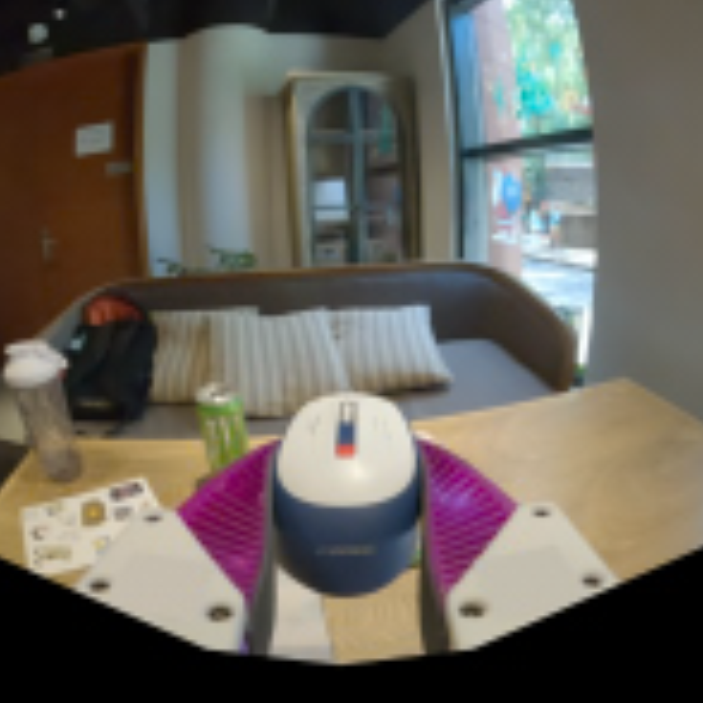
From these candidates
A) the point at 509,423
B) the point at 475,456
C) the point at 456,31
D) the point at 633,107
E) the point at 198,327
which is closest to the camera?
the point at 475,456

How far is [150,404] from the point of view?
1252 millimetres

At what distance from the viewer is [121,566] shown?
0.249ft

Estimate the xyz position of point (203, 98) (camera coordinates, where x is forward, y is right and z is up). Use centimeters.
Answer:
(240.4, -104.7, 173.9)

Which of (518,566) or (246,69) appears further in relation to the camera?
(246,69)

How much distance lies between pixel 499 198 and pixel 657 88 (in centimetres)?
132.9

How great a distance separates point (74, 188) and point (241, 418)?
3001 millimetres

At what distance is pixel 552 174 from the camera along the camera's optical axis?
1684 millimetres

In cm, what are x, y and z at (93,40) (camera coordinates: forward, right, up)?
(199.5, -196.1, 222.9)

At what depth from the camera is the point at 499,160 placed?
2035 millimetres

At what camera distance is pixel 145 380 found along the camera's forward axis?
4.046ft

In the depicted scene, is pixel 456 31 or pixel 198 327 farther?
pixel 456 31

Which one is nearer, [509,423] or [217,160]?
[509,423]

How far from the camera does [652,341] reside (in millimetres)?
1089

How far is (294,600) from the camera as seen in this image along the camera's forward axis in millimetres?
371

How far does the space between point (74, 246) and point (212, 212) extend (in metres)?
1.153

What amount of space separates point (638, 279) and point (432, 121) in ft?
5.908

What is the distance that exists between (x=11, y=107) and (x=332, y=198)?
2.783 metres

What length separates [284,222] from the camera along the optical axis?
2.876 meters

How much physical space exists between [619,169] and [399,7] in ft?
7.961

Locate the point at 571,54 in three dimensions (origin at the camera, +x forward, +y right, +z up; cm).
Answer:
(130.5, 100.8, 125.8)

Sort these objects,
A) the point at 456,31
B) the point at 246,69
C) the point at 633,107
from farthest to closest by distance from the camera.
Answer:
the point at 246,69
the point at 456,31
the point at 633,107

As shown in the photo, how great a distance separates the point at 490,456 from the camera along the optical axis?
600 millimetres
